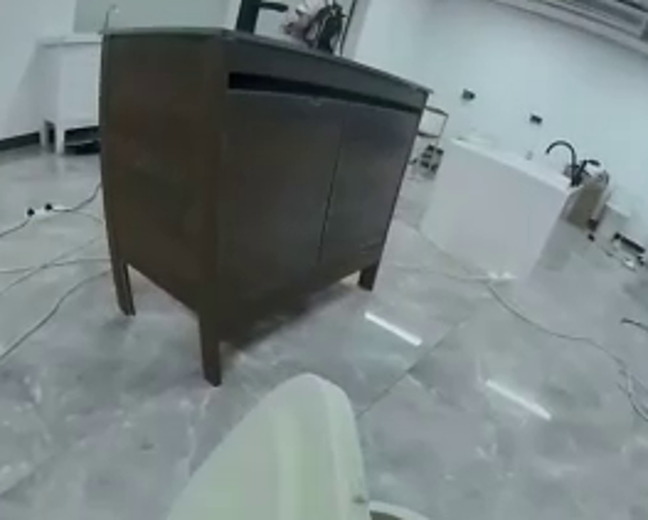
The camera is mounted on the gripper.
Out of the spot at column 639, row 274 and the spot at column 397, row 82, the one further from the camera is the spot at column 639, row 274.
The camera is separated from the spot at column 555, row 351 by 132 cm.
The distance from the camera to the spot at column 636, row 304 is 212 cm.
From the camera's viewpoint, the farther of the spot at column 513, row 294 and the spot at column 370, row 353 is the spot at column 513, row 294.
